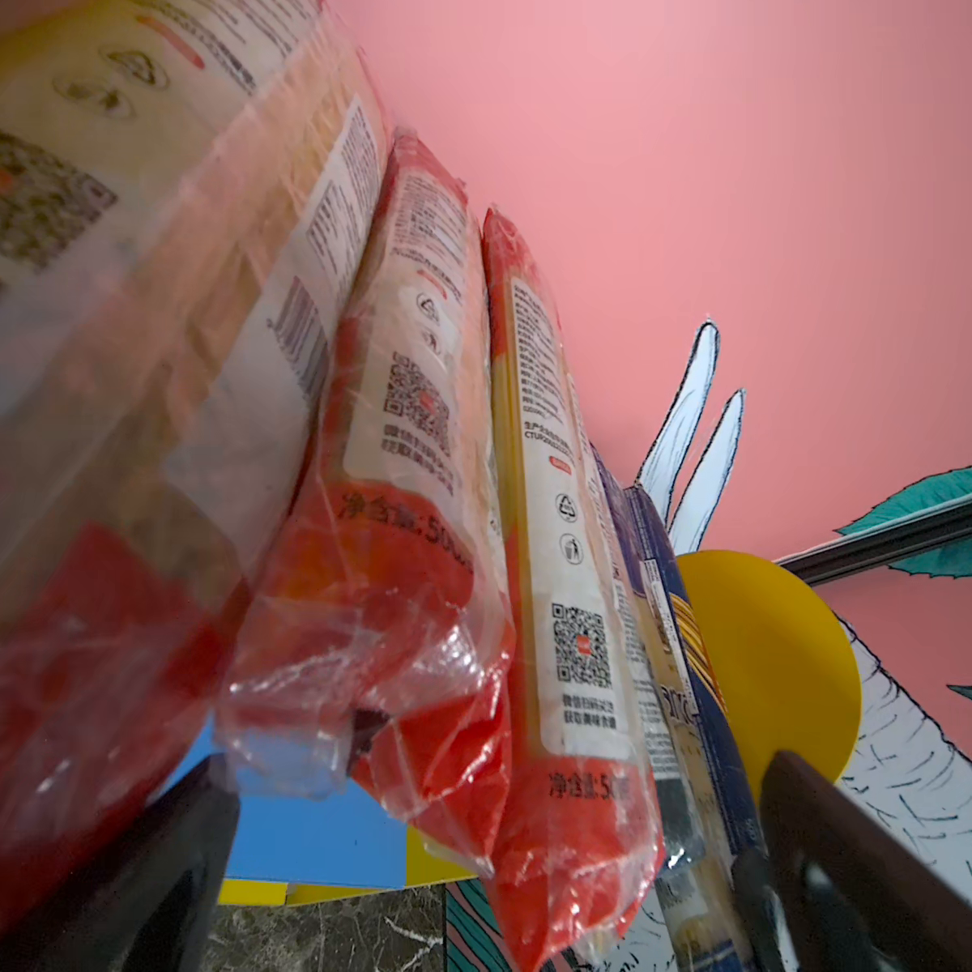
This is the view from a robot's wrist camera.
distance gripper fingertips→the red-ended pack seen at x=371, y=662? The fingertips are 3.0 centimetres from the red-ended pack seen at x=371, y=662.
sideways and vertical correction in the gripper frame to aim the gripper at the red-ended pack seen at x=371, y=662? The sideways and vertical offset from the gripper's axis to the red-ended pack seen at x=371, y=662 is 2.1 centimetres to the left and 2.1 centimetres up.
